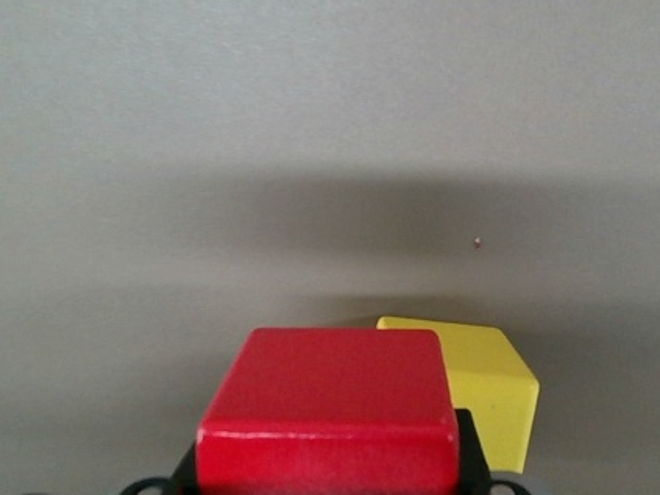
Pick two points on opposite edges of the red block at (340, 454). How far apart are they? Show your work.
Physical span ≈ 5.0 cm
Edge pixels: (197, 454), (457, 454)
Span in pixels = 457 - 197 = 260 px
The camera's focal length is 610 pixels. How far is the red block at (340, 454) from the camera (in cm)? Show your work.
Depth = focal length × physical span / span in pixels = 610 × 5.0 / 260 = 11.7 cm
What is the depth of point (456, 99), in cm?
22.1
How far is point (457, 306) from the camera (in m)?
0.237
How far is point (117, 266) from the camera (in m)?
0.225
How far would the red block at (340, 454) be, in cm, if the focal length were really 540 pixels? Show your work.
Depth = focal length × physical span / span in pixels = 540 × 5.0 / 260 = 10.4 cm
